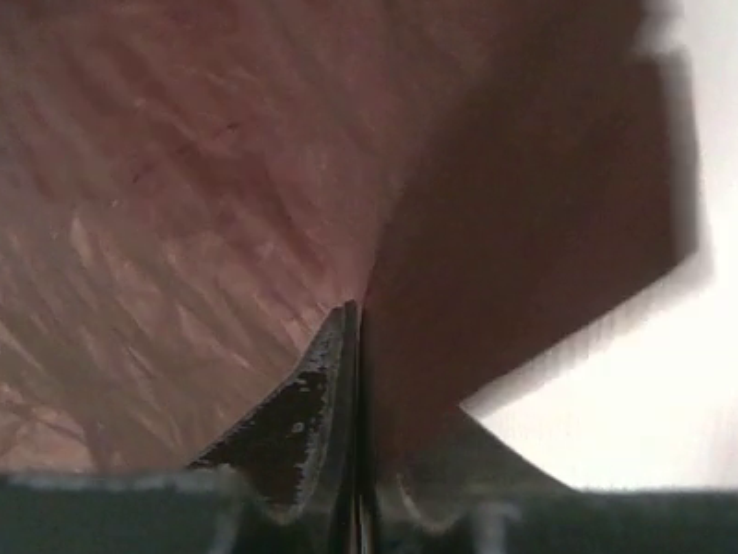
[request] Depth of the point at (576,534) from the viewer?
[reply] ~3.2 centimeters
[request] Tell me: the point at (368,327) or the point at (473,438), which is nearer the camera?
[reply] The point at (473,438)
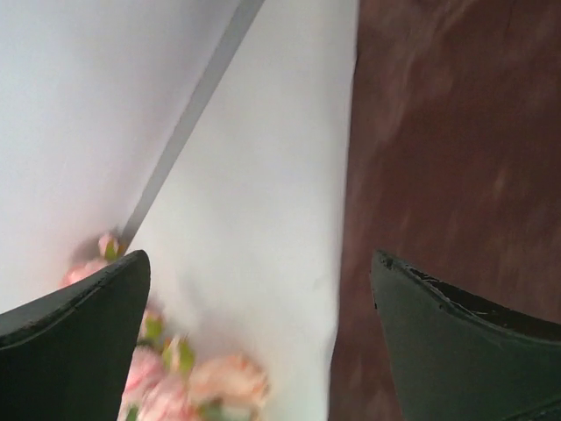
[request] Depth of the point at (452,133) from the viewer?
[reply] ~20.2 centimeters
